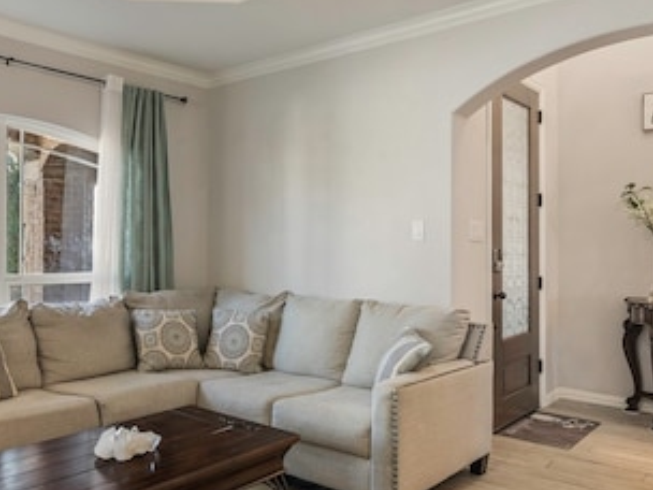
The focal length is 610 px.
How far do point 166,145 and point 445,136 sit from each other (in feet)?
6.91

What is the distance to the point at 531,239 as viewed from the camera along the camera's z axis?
4757 millimetres

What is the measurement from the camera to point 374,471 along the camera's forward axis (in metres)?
2.76

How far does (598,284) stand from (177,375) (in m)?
3.32

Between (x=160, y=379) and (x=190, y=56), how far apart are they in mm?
2296

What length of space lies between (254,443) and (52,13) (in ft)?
8.99

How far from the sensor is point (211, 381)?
3.50m

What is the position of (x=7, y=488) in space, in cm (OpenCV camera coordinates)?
(-104, 79, 195)

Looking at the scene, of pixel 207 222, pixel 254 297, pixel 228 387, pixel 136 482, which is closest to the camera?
pixel 136 482

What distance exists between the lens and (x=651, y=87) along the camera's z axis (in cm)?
471

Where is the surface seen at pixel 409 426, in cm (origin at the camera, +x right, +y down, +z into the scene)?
(37, 81, 277)

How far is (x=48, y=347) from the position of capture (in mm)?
3412

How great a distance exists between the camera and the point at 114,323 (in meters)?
3.75

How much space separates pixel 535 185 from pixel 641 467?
84.0 inches

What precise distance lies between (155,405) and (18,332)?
0.86m

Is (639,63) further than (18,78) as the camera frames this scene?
Yes

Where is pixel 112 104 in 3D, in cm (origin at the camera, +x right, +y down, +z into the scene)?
(-149, -97, 417)

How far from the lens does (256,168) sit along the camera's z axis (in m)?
4.58

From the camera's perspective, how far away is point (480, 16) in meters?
3.42

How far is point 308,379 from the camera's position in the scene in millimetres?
3579

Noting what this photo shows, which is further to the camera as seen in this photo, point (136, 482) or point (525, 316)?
point (525, 316)

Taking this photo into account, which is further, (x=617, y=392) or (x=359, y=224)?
(x=617, y=392)

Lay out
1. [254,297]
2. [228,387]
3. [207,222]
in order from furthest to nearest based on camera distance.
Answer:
[207,222]
[254,297]
[228,387]
